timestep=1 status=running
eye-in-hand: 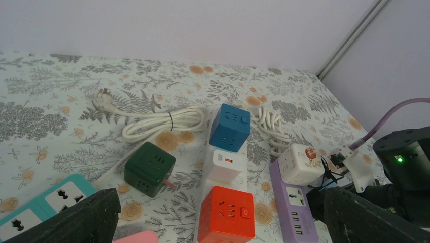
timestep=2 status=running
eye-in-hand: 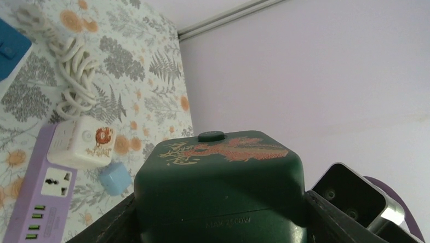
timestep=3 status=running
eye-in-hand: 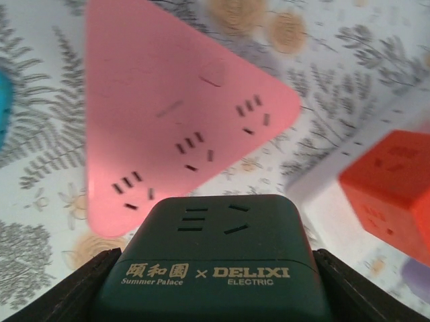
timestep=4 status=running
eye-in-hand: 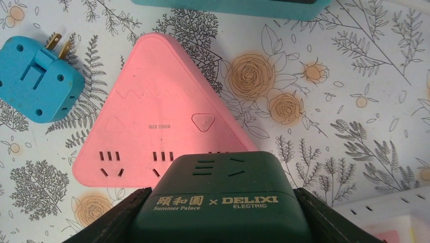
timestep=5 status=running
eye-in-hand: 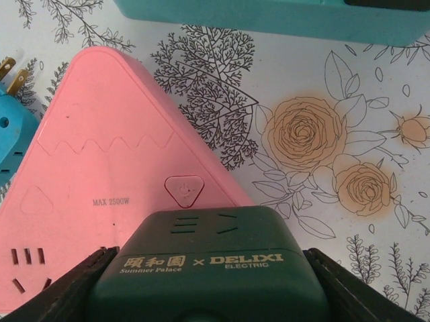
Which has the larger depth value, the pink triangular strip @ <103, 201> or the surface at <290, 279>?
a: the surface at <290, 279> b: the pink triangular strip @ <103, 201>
b
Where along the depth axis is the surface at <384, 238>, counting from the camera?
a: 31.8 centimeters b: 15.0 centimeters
b
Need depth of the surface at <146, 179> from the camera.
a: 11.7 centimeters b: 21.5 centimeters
a
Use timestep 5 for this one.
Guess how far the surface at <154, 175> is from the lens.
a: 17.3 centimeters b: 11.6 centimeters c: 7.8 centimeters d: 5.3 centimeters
b
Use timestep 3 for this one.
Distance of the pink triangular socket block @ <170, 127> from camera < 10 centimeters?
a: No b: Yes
a
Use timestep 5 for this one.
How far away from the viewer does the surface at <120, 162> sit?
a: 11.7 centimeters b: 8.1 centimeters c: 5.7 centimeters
a
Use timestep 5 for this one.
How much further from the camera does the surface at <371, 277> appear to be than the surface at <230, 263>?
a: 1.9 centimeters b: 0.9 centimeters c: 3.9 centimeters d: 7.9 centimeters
d
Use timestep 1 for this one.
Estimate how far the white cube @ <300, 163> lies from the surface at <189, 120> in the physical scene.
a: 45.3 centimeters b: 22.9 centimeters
b
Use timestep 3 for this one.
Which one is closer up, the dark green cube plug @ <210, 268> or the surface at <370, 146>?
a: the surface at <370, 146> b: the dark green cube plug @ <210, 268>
b
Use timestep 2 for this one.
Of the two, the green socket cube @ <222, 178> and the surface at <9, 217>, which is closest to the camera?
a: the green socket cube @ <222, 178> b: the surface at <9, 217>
a
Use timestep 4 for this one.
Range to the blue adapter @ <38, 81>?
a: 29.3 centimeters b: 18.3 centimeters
b
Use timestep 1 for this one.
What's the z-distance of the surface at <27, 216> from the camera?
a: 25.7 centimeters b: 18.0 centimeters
a
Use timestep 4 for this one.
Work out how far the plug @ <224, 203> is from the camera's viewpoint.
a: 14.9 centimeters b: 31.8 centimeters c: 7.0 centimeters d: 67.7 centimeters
c
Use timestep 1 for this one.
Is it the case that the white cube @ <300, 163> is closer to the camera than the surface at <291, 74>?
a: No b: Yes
b
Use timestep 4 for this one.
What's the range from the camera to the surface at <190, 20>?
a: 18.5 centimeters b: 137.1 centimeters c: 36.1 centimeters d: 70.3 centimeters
a
